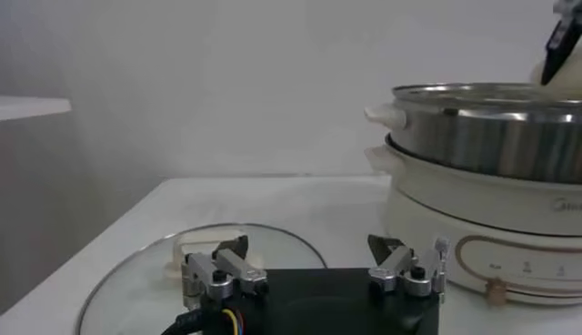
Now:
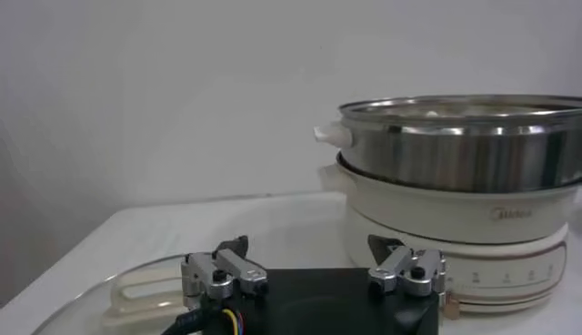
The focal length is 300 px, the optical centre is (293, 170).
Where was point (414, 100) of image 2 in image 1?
[470, 86]
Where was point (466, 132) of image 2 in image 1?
[530, 118]
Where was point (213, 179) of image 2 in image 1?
[257, 157]
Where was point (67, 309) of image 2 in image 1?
[132, 261]
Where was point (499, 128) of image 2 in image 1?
[568, 115]
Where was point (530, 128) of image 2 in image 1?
out of view
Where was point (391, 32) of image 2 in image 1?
[448, 14]
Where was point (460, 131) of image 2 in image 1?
[523, 116]
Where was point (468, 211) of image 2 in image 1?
[525, 199]
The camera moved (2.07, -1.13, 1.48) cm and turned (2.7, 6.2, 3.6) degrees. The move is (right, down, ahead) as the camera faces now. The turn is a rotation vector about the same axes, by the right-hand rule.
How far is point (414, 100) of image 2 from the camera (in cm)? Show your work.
Same point in image 1: (470, 86)
Lens distortion: small
With the camera's turn undone = (470, 86) rotated by (-2.7, -6.2, -3.6) degrees = (422, 96)
Disparity in x = 422 - 414 = 8 px, too small to triangulate
Depth by eye: about 51.6 cm
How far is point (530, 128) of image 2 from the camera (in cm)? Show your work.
Same point in image 1: out of view, so can't triangulate
Depth by eye: about 25.4 cm
